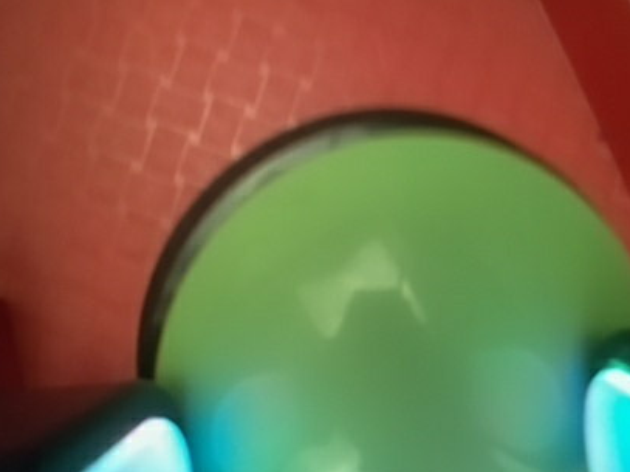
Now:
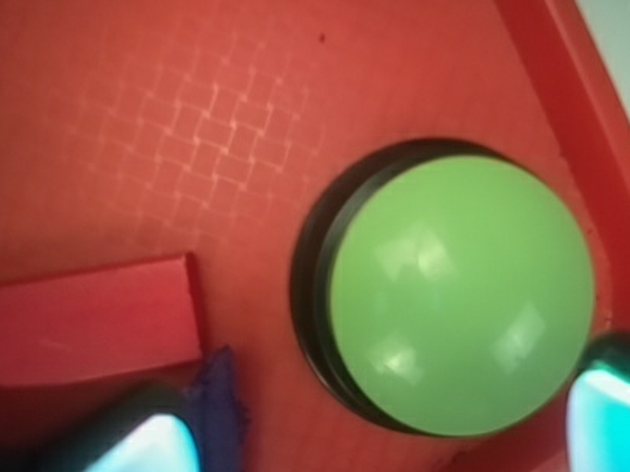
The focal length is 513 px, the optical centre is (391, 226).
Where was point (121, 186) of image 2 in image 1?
out of view
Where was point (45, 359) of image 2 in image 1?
out of view
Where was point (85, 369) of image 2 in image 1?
out of view
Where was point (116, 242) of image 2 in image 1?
out of view
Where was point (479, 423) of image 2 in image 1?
out of view
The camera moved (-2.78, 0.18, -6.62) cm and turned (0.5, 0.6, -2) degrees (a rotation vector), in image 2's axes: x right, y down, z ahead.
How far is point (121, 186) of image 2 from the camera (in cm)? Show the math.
Same point in image 1: out of view, so can't triangulate
Estimated depth ≈ 13.9 cm
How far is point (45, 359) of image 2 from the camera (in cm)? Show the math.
Same point in image 1: out of view, so can't triangulate
Estimated depth ≈ 12.4 cm
